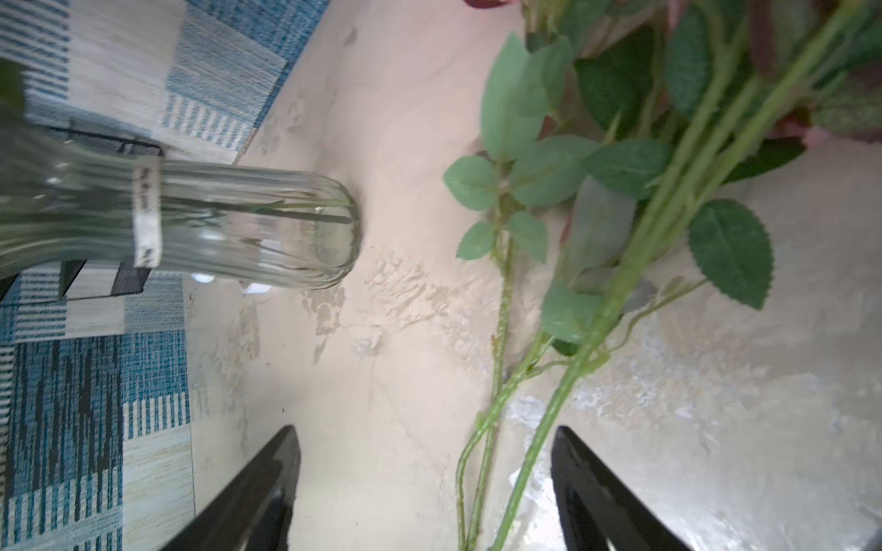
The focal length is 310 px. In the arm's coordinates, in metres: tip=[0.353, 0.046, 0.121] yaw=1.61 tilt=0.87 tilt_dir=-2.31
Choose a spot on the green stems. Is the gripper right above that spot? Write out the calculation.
Green stems: pixel (490, 443)
Spot straight below the gripper: (559, 385)
Gap right in the picture ≈ -0.045 m
Gap up in the picture ≈ -0.040 m
Picture right, in the arm's axes = (cos(yaw), sin(yaw)) = (cos(1.61), sin(1.61)) = (-0.039, 0.999)
Picture up, in the arm's axes = (-sin(yaw), cos(yaw)) = (-0.999, -0.039)
Move = gap right · picture right + gap up · picture up = -0.045 · (-0.039, 0.999) + (-0.040) · (-0.999, -0.039) = (0.042, -0.043) m
Goal = tip + move = (0.353, 0.046) + (0.042, -0.043) = (0.395, 0.003) m
Length of the move = √(0.042² + (-0.043)²) = 0.060 m
Lined up (within 0.02 m)? 0.060 ≥ 0.02, so no
